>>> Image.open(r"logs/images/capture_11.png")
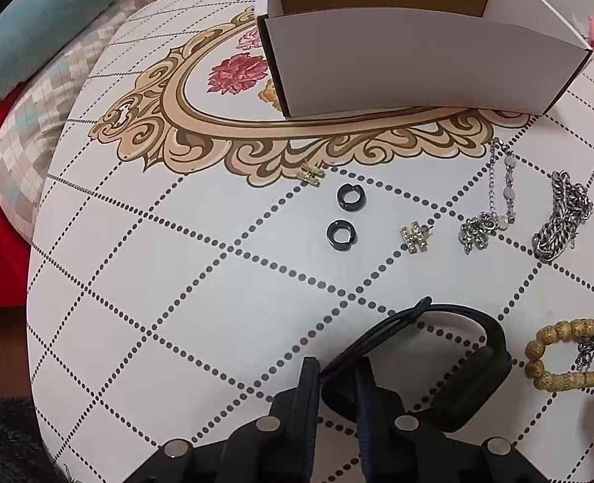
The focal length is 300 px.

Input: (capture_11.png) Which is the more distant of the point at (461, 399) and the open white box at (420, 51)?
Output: the open white box at (420, 51)
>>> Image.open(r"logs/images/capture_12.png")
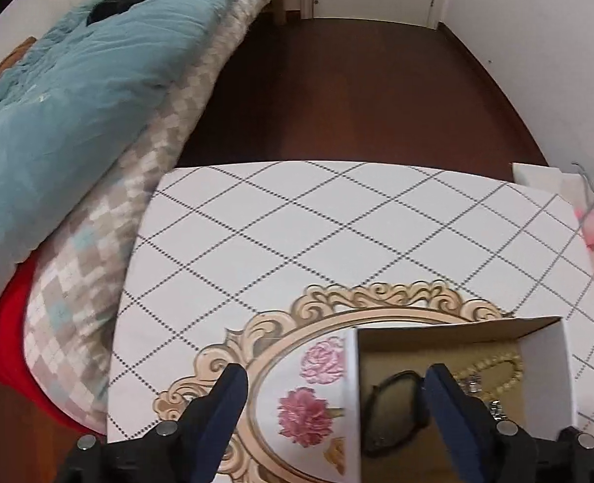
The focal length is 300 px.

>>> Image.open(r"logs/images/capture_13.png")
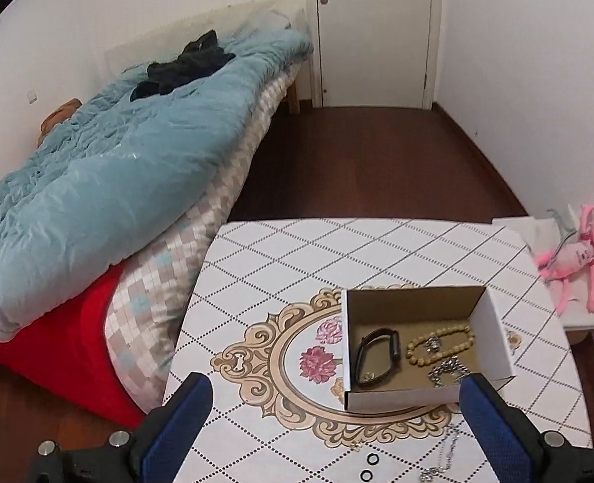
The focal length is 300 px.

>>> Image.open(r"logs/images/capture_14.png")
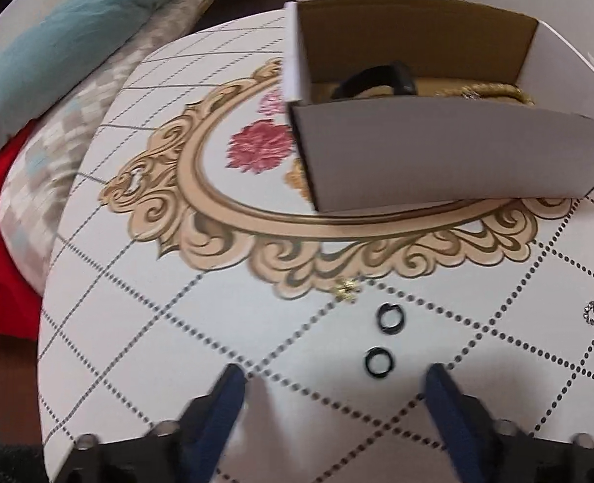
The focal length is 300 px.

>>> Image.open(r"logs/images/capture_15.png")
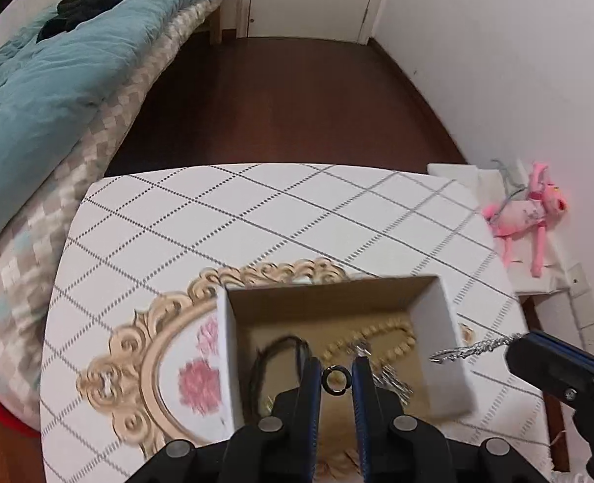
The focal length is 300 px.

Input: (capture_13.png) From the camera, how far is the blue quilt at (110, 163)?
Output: 44.5 centimetres
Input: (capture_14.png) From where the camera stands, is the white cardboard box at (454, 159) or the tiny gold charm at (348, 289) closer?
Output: the white cardboard box
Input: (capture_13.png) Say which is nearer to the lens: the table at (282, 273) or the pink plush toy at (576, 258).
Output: the table
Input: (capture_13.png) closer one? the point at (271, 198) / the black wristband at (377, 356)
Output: the black wristband at (377, 356)
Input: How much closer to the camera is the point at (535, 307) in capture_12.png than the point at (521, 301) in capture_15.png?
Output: 45.1 centimetres
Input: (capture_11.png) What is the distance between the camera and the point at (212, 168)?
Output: 16.2 centimetres
